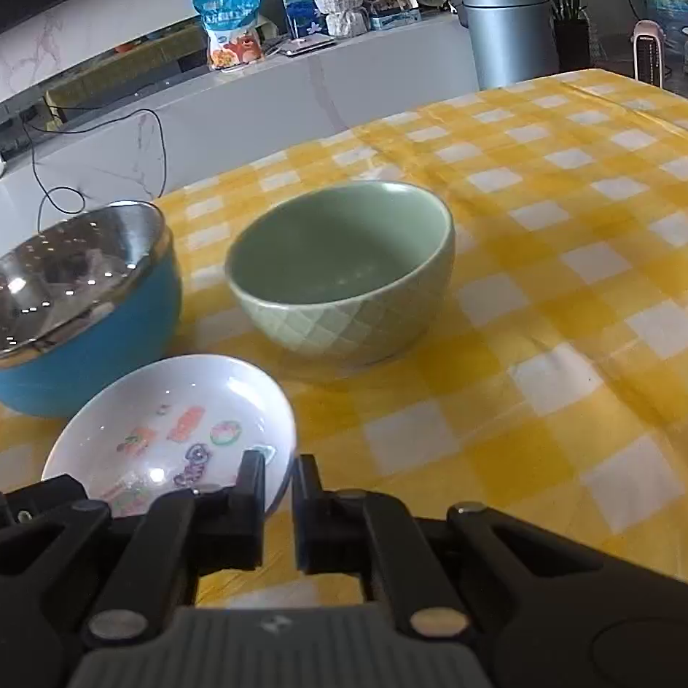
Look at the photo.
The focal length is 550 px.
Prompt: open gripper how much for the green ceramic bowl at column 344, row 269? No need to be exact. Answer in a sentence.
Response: Width-wise, the green ceramic bowl at column 344, row 269 comes in at 8 centimetres.

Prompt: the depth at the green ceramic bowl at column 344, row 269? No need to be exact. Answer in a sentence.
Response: The estimated depth of the green ceramic bowl at column 344, row 269 from the camera is 25 centimetres.

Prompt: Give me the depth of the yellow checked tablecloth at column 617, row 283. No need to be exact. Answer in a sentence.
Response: The yellow checked tablecloth at column 617, row 283 appears at a camera distance of 22 centimetres.

